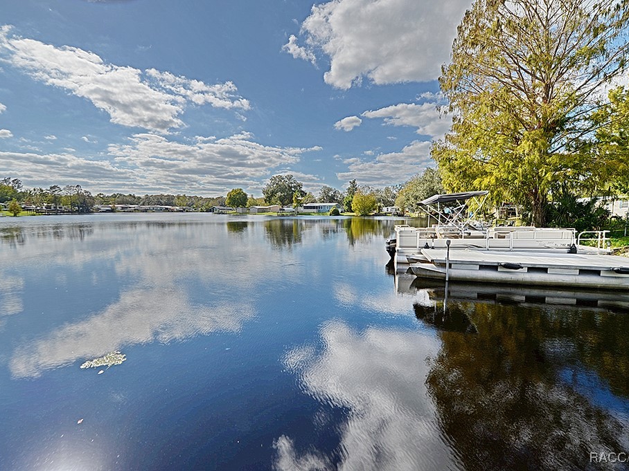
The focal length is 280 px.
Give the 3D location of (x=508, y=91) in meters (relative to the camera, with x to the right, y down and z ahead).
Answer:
(9.22, -6.82, 13.36)

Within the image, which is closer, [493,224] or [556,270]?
[556,270]

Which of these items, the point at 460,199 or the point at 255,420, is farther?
the point at 460,199

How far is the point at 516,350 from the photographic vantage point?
4.86 m

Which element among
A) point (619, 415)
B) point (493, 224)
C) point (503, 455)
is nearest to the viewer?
point (503, 455)

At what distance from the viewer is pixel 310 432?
124 inches

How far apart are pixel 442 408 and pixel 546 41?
55.7 feet

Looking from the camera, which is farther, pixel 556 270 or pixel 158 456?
pixel 556 270

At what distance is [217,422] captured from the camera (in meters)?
3.33

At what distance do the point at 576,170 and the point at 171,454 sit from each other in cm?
1740

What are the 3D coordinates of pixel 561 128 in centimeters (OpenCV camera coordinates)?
(1182, -509, 1346)

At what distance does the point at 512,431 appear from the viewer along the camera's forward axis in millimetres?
3033

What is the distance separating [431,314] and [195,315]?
5.54 meters

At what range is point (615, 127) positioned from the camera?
1237cm

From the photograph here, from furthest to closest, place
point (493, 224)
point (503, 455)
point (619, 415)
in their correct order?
point (493, 224) → point (619, 415) → point (503, 455)

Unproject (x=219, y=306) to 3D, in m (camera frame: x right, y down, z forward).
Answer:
(-2.42, 1.82, 7.23)

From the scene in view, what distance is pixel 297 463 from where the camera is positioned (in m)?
2.78

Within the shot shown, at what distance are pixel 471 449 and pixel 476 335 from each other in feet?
10.0

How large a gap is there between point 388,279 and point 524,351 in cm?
522

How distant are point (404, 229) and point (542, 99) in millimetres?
9856

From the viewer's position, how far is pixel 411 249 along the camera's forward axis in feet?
37.4

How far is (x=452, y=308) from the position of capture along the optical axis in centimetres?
699

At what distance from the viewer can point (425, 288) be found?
29.1 feet
